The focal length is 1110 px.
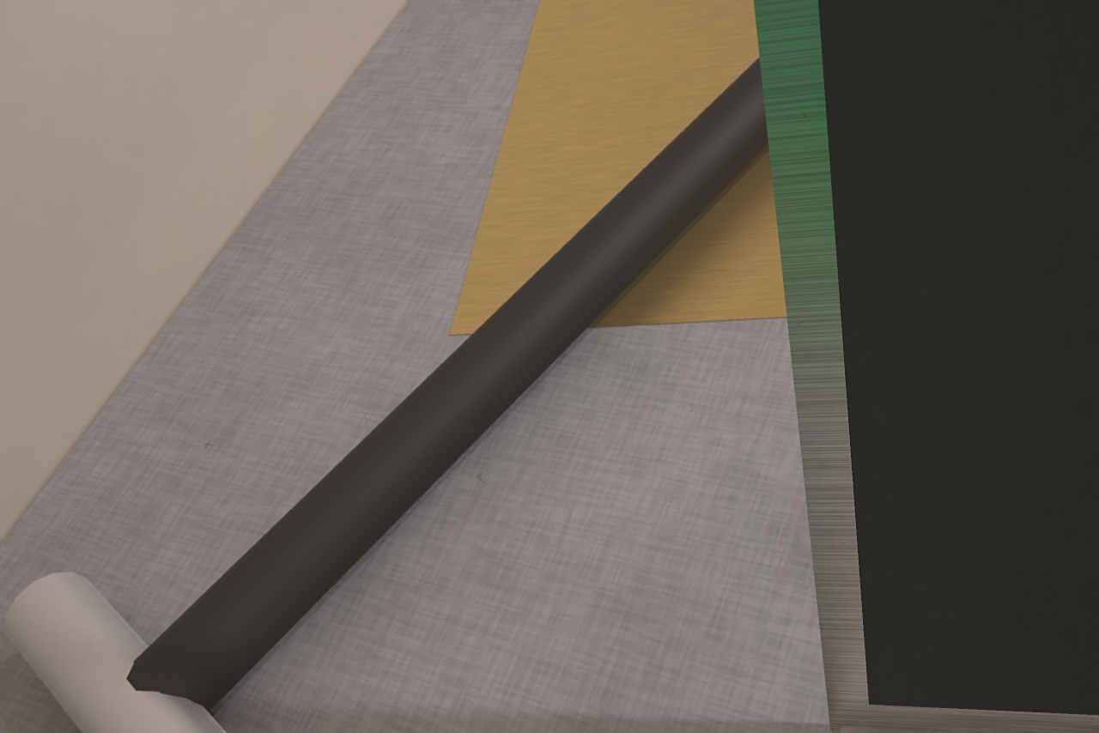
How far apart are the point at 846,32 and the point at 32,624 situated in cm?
27.5

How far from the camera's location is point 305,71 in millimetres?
575

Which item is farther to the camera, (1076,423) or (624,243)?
(624,243)

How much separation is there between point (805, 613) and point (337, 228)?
0.243m

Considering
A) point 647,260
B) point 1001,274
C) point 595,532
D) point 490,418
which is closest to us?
point 1001,274

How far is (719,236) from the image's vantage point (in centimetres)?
38.1

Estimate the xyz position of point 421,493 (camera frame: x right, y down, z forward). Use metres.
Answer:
(-0.038, 0.038, 0.332)

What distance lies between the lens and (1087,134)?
6.35 inches

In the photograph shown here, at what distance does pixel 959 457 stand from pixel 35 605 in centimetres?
25.7

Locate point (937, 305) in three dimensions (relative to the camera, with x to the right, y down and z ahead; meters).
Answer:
(0.064, -0.010, 0.184)

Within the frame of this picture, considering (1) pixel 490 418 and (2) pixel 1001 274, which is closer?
(2) pixel 1001 274

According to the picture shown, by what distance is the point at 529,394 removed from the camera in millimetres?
358

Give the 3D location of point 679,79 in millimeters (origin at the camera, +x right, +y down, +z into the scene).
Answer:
(52, -114, 442)

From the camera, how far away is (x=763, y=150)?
403mm

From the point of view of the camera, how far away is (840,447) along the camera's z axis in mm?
206

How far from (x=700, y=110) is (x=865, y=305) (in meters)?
0.256

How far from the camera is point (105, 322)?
485mm

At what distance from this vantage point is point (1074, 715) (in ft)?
0.776

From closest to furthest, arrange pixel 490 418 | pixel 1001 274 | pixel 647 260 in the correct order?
pixel 1001 274 < pixel 490 418 < pixel 647 260

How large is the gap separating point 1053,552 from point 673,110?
0.861 ft

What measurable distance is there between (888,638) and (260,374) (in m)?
0.245

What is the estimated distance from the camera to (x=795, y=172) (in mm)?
175
